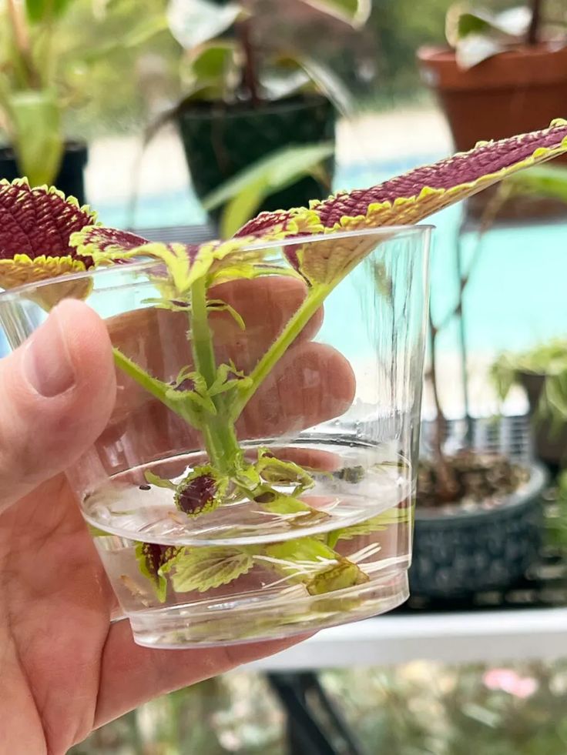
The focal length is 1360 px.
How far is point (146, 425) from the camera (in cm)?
75.7
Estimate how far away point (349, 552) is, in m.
0.77
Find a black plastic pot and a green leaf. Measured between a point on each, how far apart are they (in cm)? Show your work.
Black plastic pot: at (253, 142), depth: about 126.3 cm
Green leaf: at (264, 182), depth: about 105.5 cm
Gap in the image plane: about 6.8 cm
Depth gap = 126.3 - 105.5 = 20.8 cm
Total distance = sqrt(gap in the image plane^2 + depth gap^2) = sqrt(6.8^2 + 20.8^2) = 21.9 cm
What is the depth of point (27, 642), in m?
0.94
